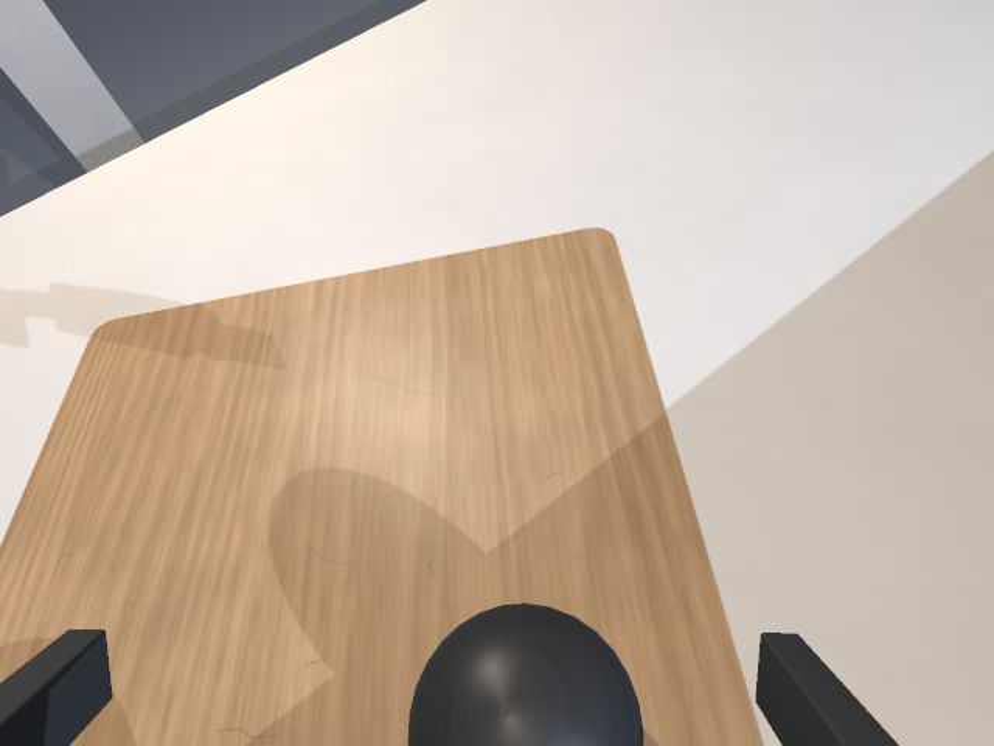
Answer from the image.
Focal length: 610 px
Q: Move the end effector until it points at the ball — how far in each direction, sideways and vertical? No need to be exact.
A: I'd say 2 centimeters right and 4 centimeters down.
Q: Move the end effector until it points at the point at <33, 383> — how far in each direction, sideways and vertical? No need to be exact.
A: I'd say 26 centimeters left and 0 centimeters up.
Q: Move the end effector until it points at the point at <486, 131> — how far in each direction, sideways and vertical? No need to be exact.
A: I'd say 0 centimeters right and 16 centimeters up.
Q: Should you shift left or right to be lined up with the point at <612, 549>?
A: The answer is right.
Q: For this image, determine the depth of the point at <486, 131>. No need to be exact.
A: 42 centimeters, roughly.
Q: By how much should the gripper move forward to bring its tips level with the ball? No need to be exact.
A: 5 centimeters in the pointing direction.
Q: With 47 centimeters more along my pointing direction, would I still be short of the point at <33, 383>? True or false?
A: False
